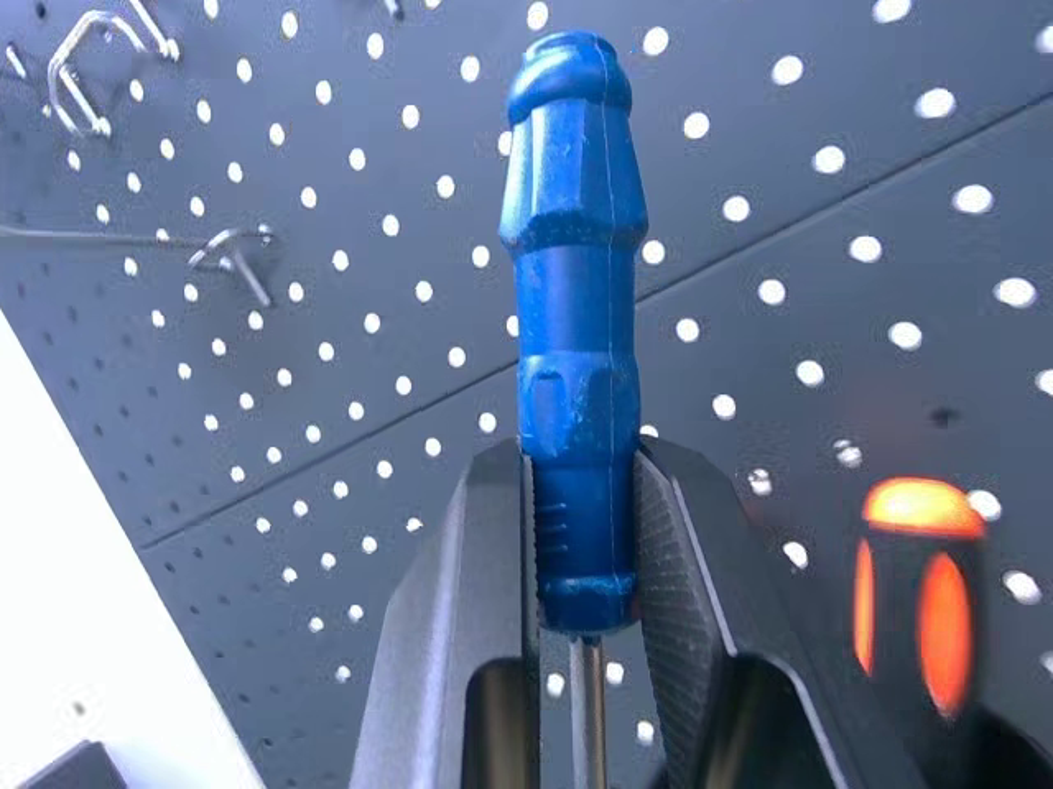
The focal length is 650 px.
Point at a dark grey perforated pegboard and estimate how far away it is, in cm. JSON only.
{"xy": [956, 410], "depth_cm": 17.4}
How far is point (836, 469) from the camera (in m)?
0.188
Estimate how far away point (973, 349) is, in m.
0.169
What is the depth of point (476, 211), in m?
0.205
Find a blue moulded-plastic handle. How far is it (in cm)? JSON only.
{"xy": [571, 212], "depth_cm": 8.8}
